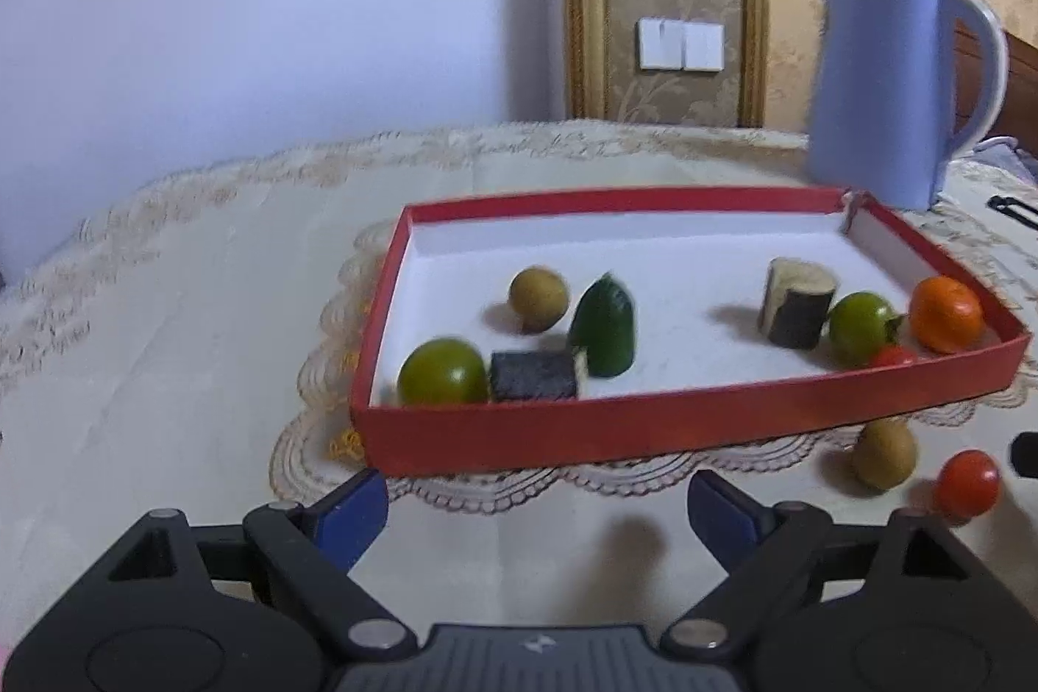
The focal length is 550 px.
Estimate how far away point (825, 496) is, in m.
0.170
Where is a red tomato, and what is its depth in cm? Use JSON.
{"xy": [967, 482], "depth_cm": 14.4}
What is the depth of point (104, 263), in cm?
37.1
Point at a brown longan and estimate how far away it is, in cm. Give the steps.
Position in the image: (538, 298)
Edge pixels: (525, 268), (553, 326)
Size in pixels = sqrt((553 - 525)^2 + (326 - 268)^2) = 64 px
Actual size ≈ 2.9 cm
Distance from the camera = focal length * actual size / size in pixels = 550 * 2.9 / 64 = 24.9 cm
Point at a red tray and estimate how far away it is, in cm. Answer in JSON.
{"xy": [628, 427], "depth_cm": 17.6}
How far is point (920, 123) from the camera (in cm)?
37.8
